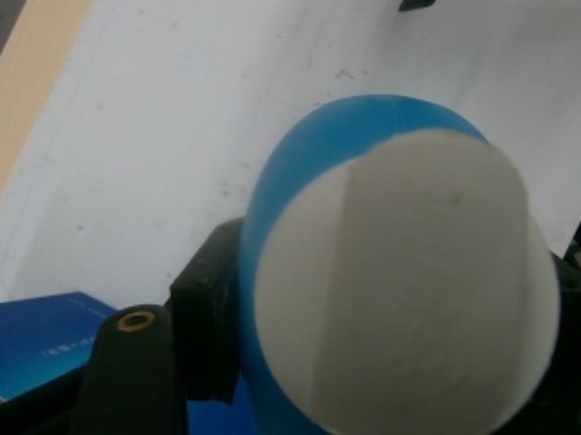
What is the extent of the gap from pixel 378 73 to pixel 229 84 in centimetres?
14.0

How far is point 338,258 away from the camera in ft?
0.200

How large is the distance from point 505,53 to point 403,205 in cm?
35.2

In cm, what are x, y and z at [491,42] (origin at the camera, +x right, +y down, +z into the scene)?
(17.8, -15.6, 33.3)

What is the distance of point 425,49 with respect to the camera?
345 mm

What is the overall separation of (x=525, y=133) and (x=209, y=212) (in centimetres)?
29.3

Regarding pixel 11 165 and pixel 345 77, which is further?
pixel 11 165

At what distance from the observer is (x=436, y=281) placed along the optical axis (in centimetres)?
5.8

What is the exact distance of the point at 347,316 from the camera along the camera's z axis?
6.0cm

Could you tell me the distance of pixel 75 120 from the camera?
1.347 feet

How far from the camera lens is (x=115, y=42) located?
406mm

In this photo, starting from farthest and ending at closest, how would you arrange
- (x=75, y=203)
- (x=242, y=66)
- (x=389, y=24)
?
(x=75, y=203) > (x=242, y=66) > (x=389, y=24)

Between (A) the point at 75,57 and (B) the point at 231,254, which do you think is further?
(A) the point at 75,57

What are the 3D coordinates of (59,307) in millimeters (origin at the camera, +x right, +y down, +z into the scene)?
(-195, 76, 350)

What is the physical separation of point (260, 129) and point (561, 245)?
11.26 inches

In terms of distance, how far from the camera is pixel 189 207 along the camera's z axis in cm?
38.2

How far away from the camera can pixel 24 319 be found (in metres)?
0.309

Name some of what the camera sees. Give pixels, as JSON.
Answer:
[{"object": "bottle", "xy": [304, 180]}]
